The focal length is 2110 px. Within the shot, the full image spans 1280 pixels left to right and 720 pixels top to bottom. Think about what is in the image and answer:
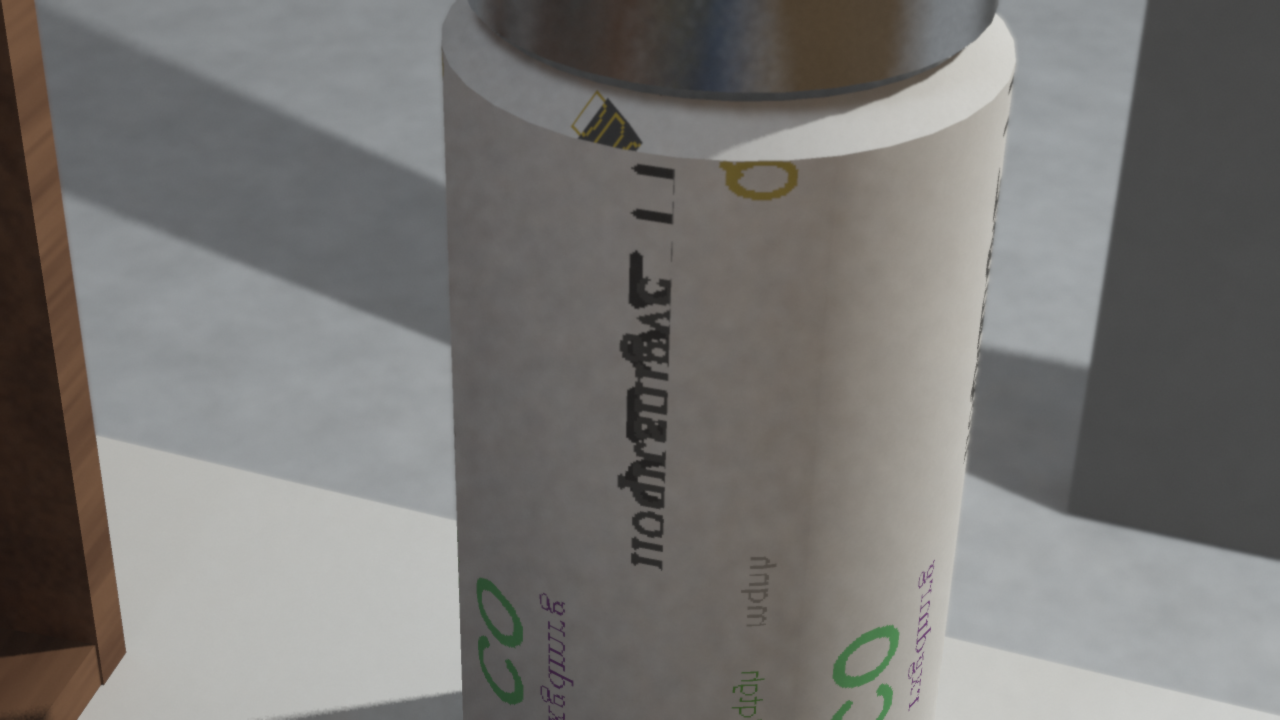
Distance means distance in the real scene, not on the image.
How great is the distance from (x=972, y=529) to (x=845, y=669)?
4.707 ft

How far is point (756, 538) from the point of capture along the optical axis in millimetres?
264

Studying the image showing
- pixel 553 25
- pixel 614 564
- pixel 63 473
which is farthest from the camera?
pixel 63 473

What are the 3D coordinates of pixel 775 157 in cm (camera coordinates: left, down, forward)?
(-1.5, -2.3, 23.6)

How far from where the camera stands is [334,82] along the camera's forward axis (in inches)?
94.13

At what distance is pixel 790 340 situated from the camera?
24.9cm

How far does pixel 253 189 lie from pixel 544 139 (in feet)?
6.45

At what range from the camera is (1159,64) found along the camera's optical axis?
58.82 inches

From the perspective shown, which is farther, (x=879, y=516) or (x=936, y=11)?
(x=879, y=516)

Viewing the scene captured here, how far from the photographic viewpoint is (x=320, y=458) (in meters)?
1.76

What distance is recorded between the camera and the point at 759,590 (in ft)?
0.88

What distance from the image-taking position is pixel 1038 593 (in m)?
1.62

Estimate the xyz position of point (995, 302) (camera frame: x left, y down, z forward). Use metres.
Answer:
(-0.337, -0.055, 2.000)

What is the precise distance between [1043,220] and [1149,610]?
0.63 m

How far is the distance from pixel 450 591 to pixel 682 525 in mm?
127

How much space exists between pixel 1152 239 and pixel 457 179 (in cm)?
136.3

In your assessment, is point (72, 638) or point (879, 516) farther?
point (72, 638)

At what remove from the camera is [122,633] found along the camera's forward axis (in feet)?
1.19

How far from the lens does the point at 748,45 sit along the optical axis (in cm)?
23.1

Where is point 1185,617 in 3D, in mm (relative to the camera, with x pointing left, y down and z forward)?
(-414, 196, 1602)

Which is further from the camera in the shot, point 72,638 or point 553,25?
point 72,638

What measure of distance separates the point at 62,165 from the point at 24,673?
1.94 metres

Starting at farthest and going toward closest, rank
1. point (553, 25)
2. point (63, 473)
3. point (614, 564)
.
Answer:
point (63, 473) → point (614, 564) → point (553, 25)
